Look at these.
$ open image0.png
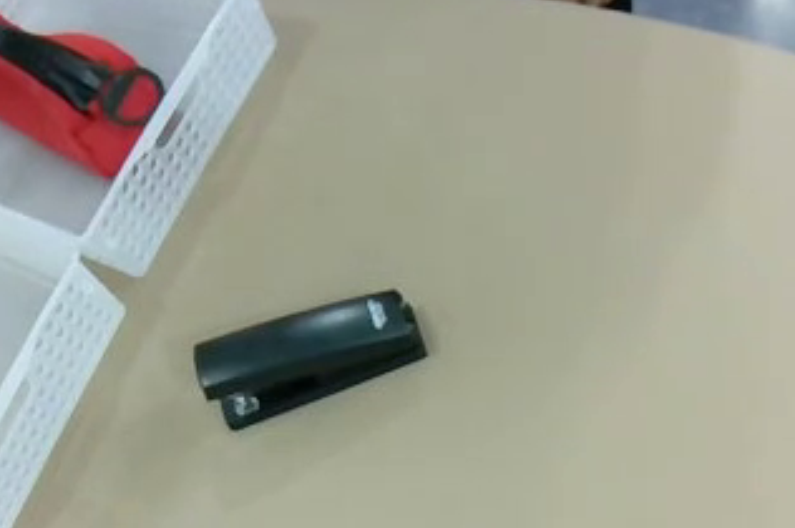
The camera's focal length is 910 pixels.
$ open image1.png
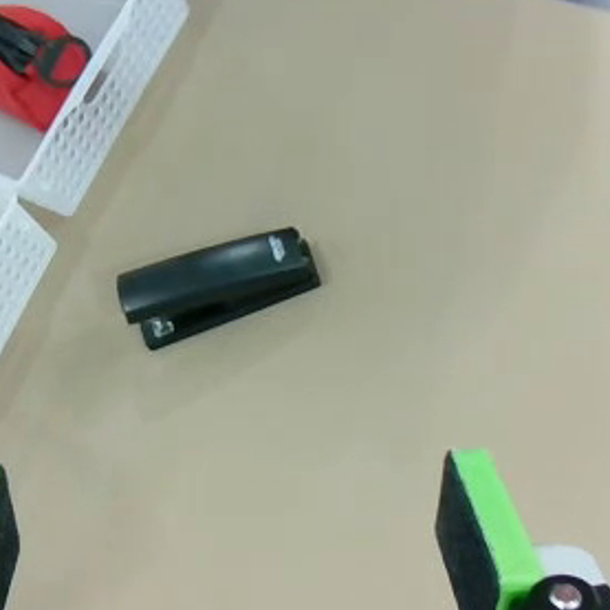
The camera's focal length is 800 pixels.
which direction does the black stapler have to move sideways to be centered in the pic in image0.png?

right

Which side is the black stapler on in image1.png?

left

